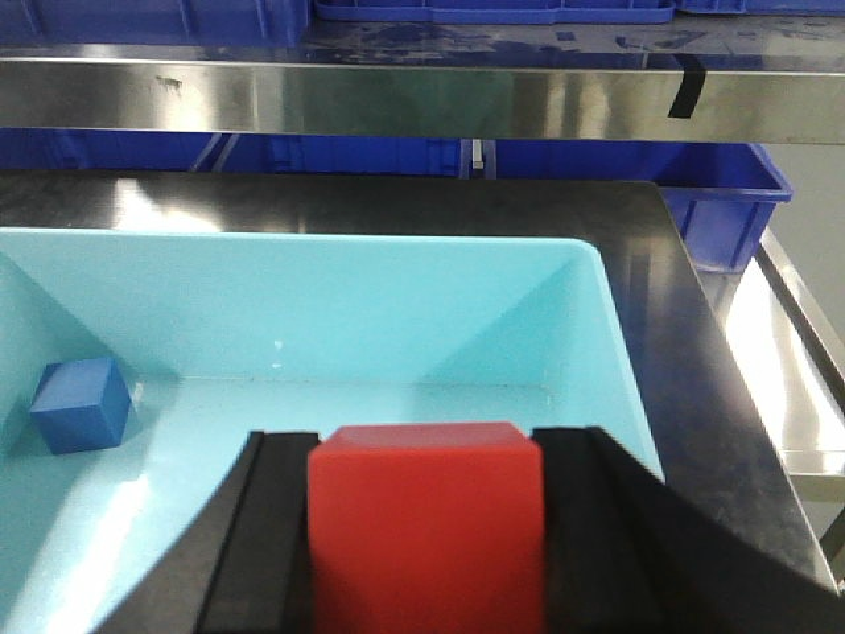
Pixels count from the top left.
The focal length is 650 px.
Tell me how wide the blue cube at (81, 403) is.
Answer: ~51 mm.
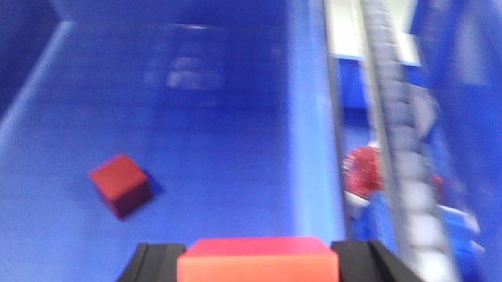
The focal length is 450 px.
Tell me how wide the red cube at (122, 183) is.
Answer: ~39 mm.
